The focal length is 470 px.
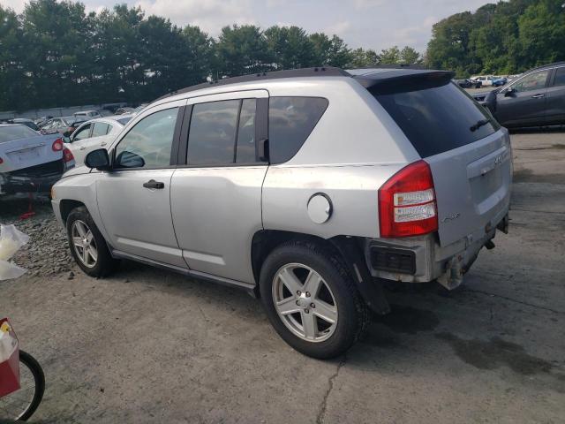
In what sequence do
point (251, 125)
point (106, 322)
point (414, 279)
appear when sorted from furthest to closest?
point (106, 322) → point (251, 125) → point (414, 279)

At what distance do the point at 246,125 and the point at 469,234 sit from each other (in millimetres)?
1694

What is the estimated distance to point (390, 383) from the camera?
9.49ft

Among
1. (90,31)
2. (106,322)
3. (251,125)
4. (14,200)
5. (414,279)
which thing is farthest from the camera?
(90,31)

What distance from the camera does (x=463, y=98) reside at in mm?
3459

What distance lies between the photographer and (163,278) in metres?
4.95

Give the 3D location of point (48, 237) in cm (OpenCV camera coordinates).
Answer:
(-341, 37, 687)

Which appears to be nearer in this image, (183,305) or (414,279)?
(414,279)

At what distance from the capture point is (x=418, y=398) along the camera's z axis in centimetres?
272

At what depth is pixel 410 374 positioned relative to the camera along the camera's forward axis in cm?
296

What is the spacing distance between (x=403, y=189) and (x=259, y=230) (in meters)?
1.06

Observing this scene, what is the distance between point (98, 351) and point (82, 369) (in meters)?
0.24

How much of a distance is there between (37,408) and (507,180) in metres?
3.57

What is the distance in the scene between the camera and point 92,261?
5.08 meters

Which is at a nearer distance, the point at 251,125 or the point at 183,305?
the point at 251,125

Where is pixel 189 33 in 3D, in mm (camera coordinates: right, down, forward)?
(-15394, -29547, 77750)

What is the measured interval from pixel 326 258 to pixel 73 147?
1090 centimetres

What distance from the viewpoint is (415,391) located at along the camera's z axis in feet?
9.14

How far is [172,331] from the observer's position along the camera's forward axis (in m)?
3.78

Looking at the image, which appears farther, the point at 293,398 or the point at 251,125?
the point at 251,125

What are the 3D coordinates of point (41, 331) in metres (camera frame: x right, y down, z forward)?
(-2.04, 1.01, 3.98)

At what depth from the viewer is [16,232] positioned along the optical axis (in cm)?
271

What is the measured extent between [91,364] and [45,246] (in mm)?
3641
